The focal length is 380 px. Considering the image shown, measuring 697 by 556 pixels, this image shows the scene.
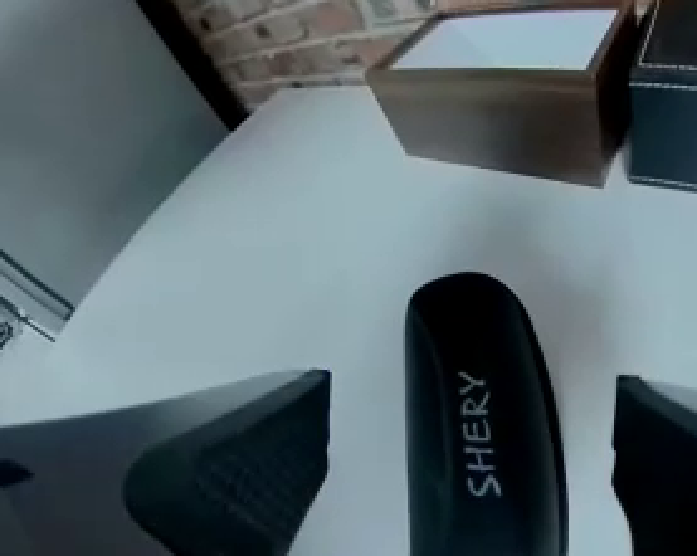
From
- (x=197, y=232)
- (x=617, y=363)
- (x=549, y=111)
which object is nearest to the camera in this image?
(x=617, y=363)

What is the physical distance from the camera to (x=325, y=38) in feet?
1.603

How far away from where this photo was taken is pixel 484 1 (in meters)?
0.286

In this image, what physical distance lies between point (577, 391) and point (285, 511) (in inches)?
6.61

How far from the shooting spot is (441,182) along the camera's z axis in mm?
323

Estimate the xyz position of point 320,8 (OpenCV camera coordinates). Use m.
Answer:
(-0.058, -0.353, 0.443)

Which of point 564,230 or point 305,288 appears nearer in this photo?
point 564,230

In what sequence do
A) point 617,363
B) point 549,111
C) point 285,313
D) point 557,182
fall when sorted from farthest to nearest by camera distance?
point 285,313, point 557,182, point 549,111, point 617,363

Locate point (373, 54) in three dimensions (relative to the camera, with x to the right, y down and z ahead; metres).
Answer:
(0.019, -0.294, 0.454)

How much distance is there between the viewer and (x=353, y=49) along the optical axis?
0.471 m

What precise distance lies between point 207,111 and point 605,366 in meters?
0.856

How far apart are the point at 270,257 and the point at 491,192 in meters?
0.227

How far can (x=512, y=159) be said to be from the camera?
26.7 centimetres

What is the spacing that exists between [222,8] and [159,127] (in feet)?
0.893

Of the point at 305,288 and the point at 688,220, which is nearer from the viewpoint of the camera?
the point at 688,220

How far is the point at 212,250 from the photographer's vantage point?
0.467 metres

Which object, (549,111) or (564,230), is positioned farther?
(564,230)

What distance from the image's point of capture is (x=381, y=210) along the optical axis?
34.5cm

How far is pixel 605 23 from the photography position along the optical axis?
0.669ft

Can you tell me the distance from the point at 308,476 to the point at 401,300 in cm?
19.9

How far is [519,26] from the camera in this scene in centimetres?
26.3

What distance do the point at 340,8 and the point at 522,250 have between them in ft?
1.296

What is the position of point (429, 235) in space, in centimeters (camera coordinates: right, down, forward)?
(6.3, -3.3, 29.9)
